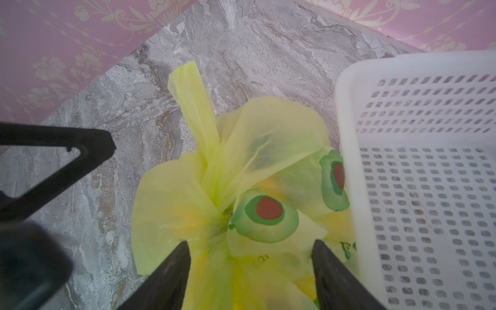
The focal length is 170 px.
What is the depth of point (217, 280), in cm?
10.0
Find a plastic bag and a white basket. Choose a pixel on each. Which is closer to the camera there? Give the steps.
Plastic bag: at (250, 196), depth ≈ 10.8 cm
White basket: at (416, 103), depth ≈ 19.9 cm
Compare the depths: 10.8 < 19.9
Answer: plastic bag
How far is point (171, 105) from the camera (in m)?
0.32
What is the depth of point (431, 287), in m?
0.18
